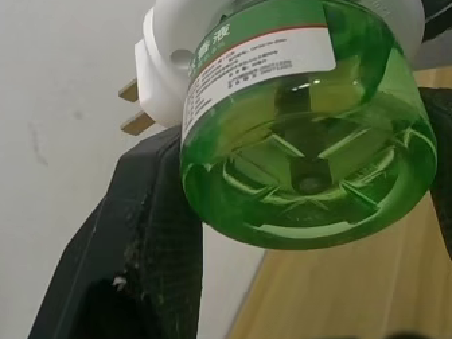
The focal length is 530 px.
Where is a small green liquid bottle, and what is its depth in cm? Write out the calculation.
Location: (310, 151)
Edges: (183, 121), (427, 121)
Span in the image = 427 - 183 = 244 px
Actual span ≈ 3.7 cm
Distance = focal length × actual span / span in the image = 530 × 3.7 / 244 = 8.0 cm
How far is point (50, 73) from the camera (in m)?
0.269
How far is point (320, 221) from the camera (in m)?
0.088
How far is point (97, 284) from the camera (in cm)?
6.2
